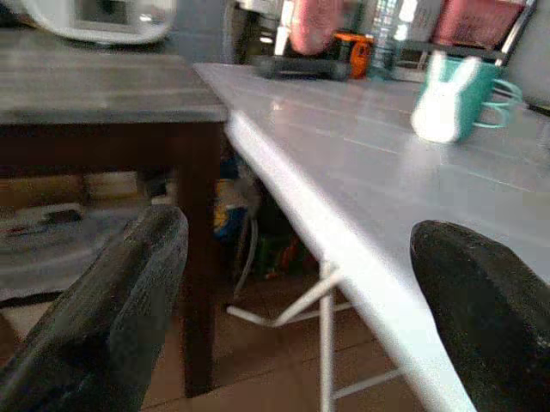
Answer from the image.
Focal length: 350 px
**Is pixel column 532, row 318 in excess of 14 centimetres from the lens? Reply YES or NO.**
NO

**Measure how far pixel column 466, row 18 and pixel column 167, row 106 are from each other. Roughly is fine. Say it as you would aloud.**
eighty-six centimetres

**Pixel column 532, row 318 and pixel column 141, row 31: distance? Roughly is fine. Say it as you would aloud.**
eighty-two centimetres

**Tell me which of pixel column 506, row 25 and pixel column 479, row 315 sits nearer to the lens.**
pixel column 479, row 315

